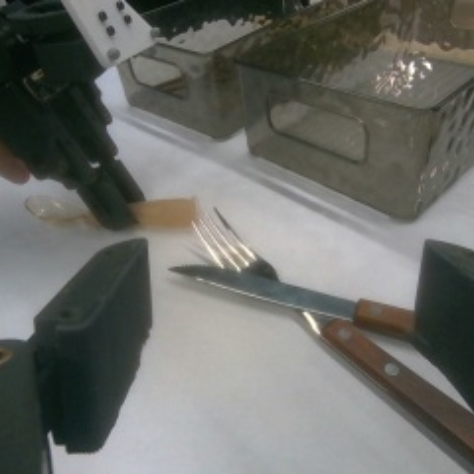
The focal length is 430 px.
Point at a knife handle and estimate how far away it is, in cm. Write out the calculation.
Position in the image: (441, 413)
Endpoints: (417, 420), (438, 391)
Span in the image = sqrt((438 - 417)^2 + (420 - 391)^2) = 36 px
Real span: about 1.5 cm
Depth = focal length * real span / span in the image = 430 * 1.5 / 36 = 17.9 cm
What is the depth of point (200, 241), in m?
0.28
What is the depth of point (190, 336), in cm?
22.5
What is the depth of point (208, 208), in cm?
30.7
